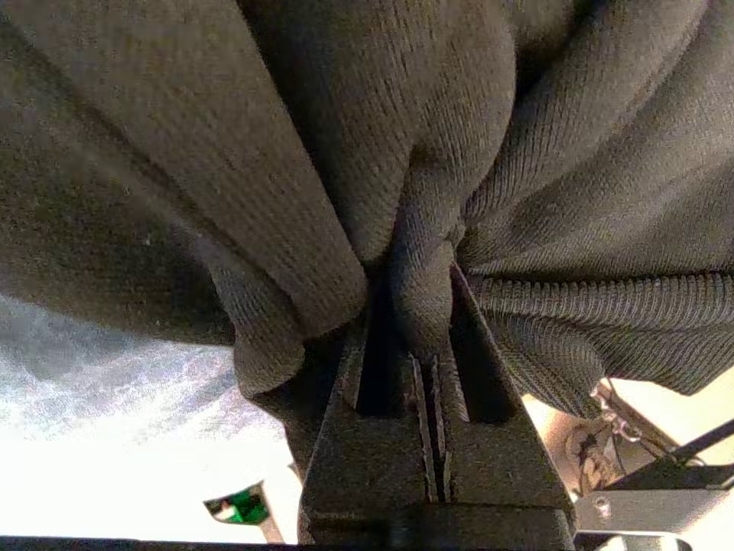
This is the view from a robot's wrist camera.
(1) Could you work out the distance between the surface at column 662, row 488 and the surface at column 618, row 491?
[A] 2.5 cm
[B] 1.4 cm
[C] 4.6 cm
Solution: A
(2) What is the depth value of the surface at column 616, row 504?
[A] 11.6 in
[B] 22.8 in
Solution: A
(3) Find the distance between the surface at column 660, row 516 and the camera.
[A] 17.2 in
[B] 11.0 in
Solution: B
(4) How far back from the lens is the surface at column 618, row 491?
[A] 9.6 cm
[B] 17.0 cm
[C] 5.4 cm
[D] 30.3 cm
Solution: D
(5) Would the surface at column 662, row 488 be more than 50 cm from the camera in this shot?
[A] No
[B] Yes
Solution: A
